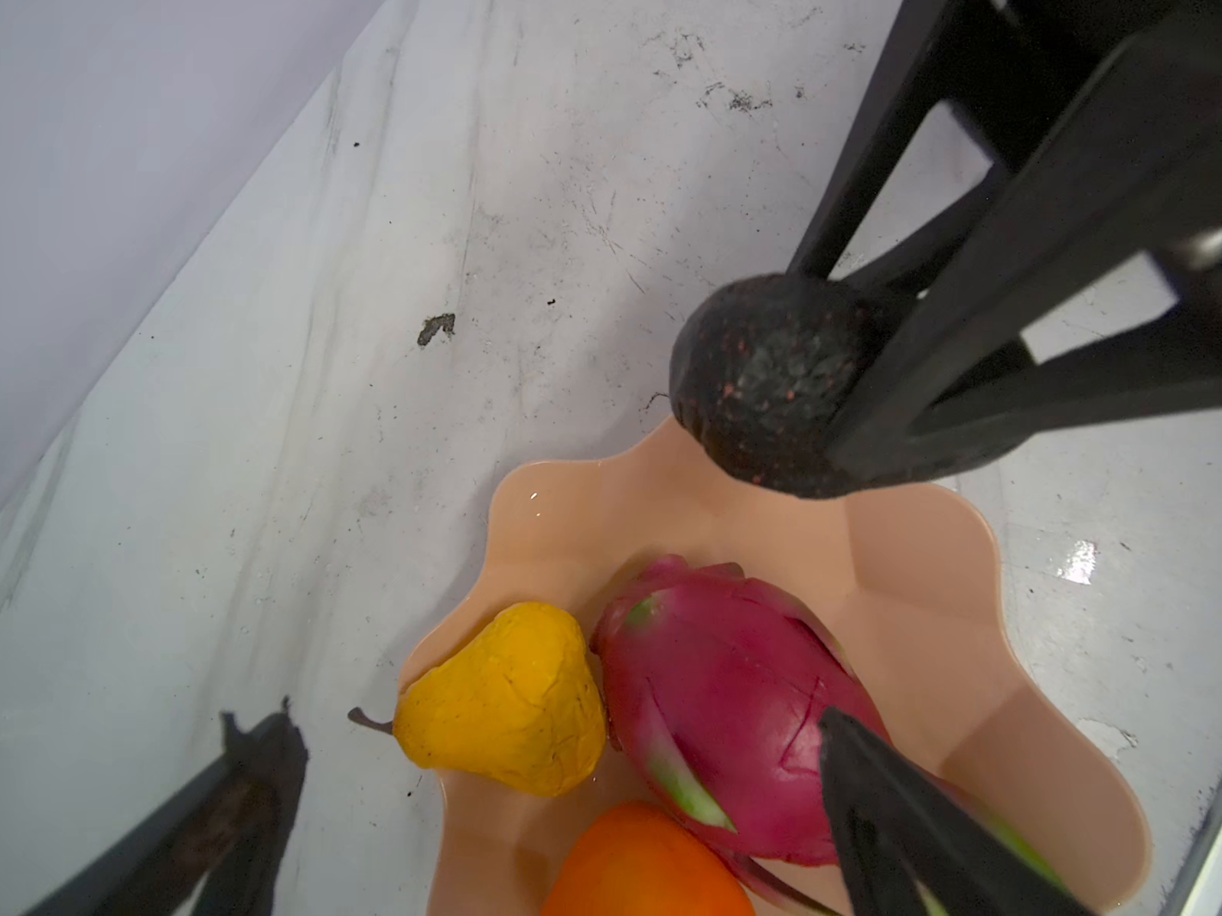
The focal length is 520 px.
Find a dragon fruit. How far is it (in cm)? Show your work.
Pixel: (717, 683)
Endpoints: (657, 796), (821, 636)
Span in the image = √((821 - 657)² + (796 - 636)²) = 229 px
Actual span ≈ 7.6 cm
Distance = focal length · actual span / span in the image = 520 · 7.6 / 229 = 17.3 cm
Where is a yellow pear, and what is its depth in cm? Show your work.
Pixel: (510, 716)
Endpoints: (450, 770), (589, 658)
Span in the image = √((589 - 450)² + (770 - 658)²) = 179 px
Actual span ≈ 6.7 cm
Distance = focal length · actual span / span in the image = 520 · 6.7 / 179 = 19.5 cm
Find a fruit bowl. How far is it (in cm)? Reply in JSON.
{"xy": [956, 557], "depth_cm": 19.0}
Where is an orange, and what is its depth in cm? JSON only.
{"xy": [644, 867], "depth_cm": 17.3}
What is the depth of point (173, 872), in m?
0.06
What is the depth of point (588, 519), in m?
0.26
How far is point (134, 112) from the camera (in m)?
0.41
